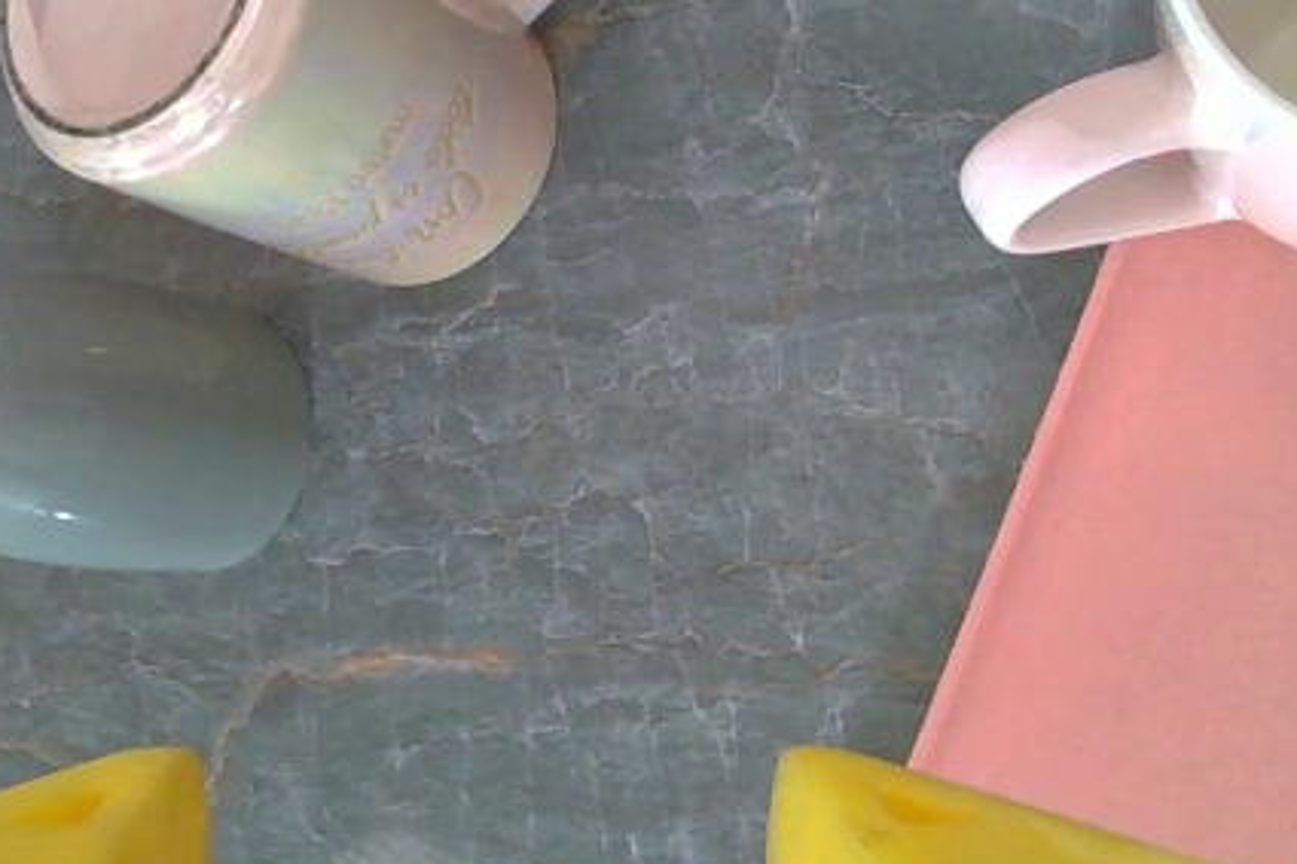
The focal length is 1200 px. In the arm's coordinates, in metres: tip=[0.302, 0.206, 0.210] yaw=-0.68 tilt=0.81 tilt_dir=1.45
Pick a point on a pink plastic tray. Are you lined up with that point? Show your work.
Pink plastic tray: pixel (1200, 657)
Going straight down, the gripper lands at: (924, 675)
Error right in the image ≈ 0.052 m
Error up in the image ≈ 0.005 m
Image right, in the arm's axes = (cos(yaw), sin(yaw)) = (cos(-0.68), sin(-0.68)) = (0.778, -0.629)
Image up, in the arm's axes = (-sin(yaw), cos(yaw)) = (0.629, 0.778)
Move = error right × image right + error up × image up = 0.052 × (0.778, -0.629) + 0.005 × (0.629, 0.778) = (0.044, -0.029) m
New position = tip + move = (0.302, 0.206) + (0.044, -0.029) = (0.346, 0.177) m
Distance to move = √(0.044² + (-0.029)²) = 0.053 m
Lined up (within 0.02 m)? 0.053 ≥ 0.02, so no
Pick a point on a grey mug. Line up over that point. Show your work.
Grey mug: pixel (77, 425)
Going straight down, the gripper lands at: (924, 675)
Error right in the image ≈ -0.168 m
Error up in the image ≈ 0.057 m
Image right, in the arm's axes = (cos(yaw), sin(yaw)) = (cos(-0.68), sin(-0.68)) = (0.778, -0.629)
Image up, in the arm's axes = (-sin(yaw), cos(yaw)) = (0.629, 0.778)
Move = error right × image right + error up × image up = -0.168 × (0.778, -0.629) + 0.057 × (0.629, 0.778) = (-0.095, 0.150) m
New position = tip + move = (0.302, 0.206) + (-0.095, 0.150) = (0.207, 0.356) m
Distance to move = √((-0.095)² + 0.150²) = 0.178 m
Lined up before the move (within 0.02 m)? 0.178 ≥ 0.02, so no
